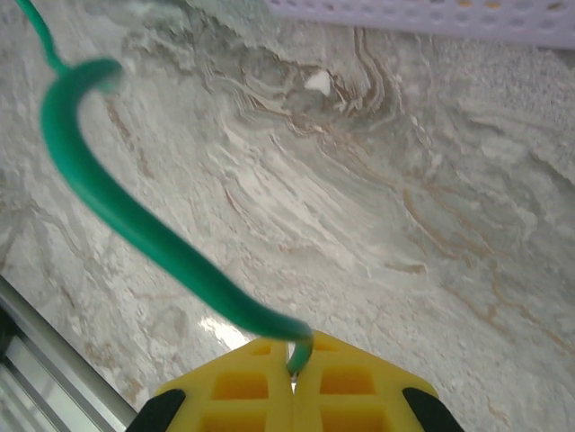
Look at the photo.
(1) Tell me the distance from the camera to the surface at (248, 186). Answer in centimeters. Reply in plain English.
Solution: Around 27.0cm.
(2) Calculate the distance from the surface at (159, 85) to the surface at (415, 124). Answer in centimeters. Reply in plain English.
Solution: Estimated: 23.2cm.
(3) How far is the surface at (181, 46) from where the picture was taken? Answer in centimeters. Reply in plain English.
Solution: Looks like 32.3cm.
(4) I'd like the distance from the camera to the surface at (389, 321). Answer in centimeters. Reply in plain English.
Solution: About 21.7cm from the camera.
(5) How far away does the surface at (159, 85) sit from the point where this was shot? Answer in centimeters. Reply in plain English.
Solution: Depth: 32.4cm.
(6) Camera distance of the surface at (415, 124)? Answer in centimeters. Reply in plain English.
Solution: It's roughly 23.2cm from the lens.
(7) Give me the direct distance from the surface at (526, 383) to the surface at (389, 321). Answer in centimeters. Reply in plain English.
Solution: ~7.6cm
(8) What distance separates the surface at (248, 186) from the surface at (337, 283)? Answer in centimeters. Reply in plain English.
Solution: Estimated: 9.9cm.
